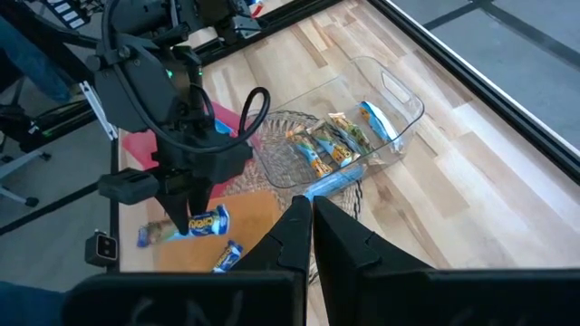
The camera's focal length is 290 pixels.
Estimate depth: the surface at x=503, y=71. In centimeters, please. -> Its depth is about 154.3 centimeters.
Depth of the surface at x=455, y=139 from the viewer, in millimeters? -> The surface at x=455, y=139 sits about 495 millimeters away.
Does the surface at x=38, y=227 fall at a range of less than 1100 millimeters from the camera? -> no
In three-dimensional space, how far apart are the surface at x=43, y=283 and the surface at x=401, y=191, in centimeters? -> The distance is about 194.4 centimeters.
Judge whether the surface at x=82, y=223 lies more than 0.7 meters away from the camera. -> yes
